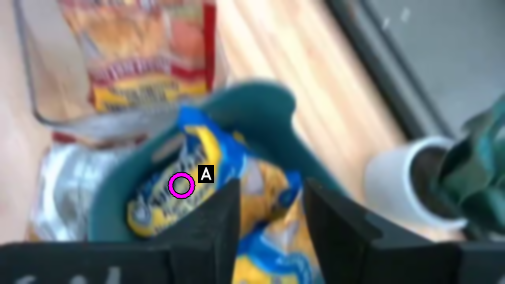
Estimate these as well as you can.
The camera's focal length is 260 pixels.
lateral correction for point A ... left
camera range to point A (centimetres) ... 18.7
